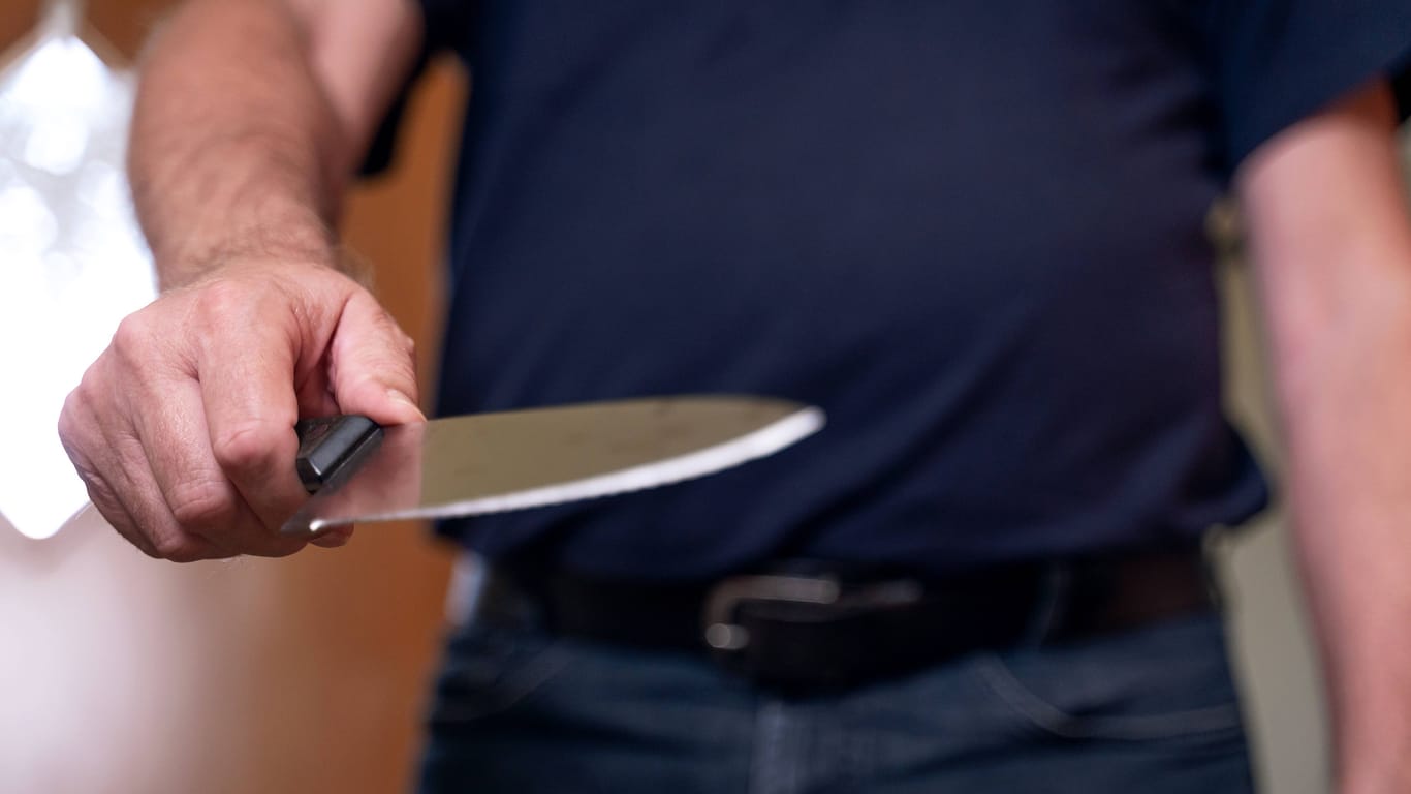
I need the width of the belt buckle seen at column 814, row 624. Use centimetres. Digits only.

5.6

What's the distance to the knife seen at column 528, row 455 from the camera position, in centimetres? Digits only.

54.4

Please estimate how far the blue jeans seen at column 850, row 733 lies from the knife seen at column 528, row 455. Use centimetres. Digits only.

31.0

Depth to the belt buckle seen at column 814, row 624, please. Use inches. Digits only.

30.8

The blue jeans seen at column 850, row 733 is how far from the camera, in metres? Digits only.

0.787

